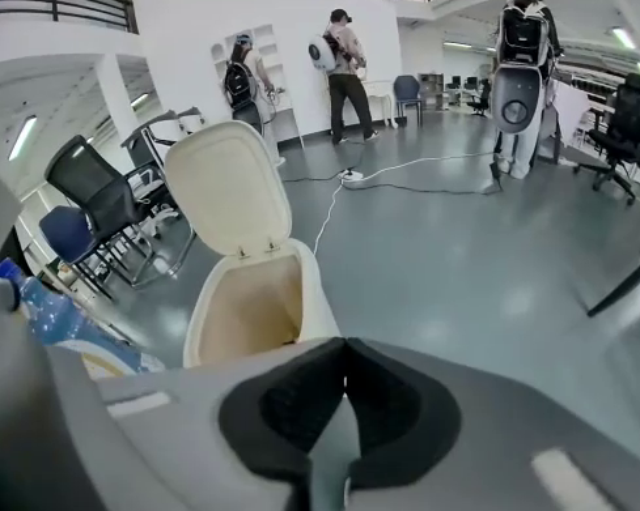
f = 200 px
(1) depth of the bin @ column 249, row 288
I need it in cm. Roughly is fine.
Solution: 44 cm
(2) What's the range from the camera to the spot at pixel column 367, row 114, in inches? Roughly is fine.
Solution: 85 in
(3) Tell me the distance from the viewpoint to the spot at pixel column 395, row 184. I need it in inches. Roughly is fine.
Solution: 50 in
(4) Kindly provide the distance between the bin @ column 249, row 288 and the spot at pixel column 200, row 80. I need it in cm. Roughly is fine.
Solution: 356 cm
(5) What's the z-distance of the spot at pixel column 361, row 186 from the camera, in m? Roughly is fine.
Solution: 1.38 m
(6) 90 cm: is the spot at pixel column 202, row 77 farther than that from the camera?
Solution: yes
